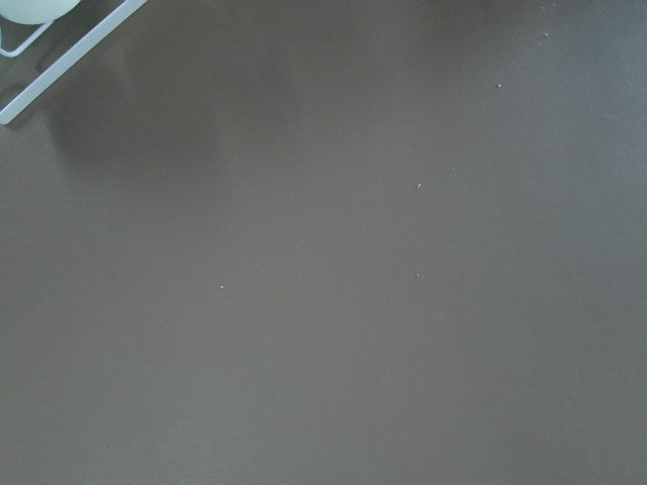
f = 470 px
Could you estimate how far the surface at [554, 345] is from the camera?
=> 34.5cm from the camera.
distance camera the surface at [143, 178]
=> Maybe 34.7cm.
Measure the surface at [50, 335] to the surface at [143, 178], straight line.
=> 13.9cm
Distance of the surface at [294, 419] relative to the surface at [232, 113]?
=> I'd say 23.1cm.
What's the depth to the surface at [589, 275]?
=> Roughly 34.2cm from the viewpoint.
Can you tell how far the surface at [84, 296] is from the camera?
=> It's 35.1cm away.
